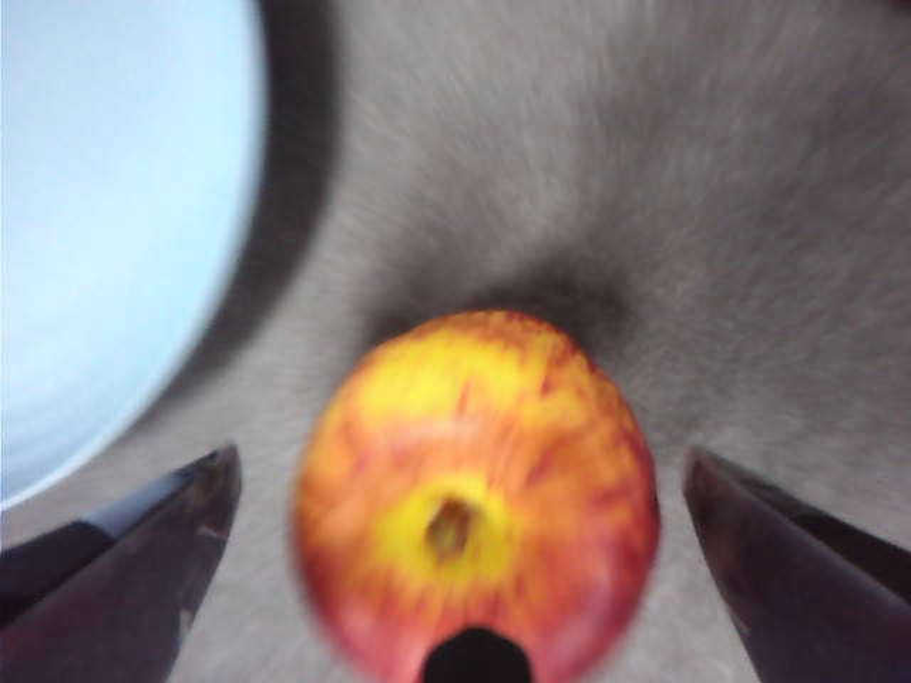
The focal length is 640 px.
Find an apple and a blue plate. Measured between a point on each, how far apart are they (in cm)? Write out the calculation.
Apple: at (476, 484), depth ~ 10.6 cm
Blue plate: at (101, 214), depth ~ 17.0 cm
Difference in the image plane ~ 11.3 cm
Depth difference = 17.0 - 10.6 = 6.4 cm
Straight-line distance = sqrt(difference in the image plane**2 + depth difference**2) = sqrt(11.3**2 + 6.4**2) = 13.0 cm
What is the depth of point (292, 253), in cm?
17.1
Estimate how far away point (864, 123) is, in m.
0.165
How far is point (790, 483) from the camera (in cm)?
17.3
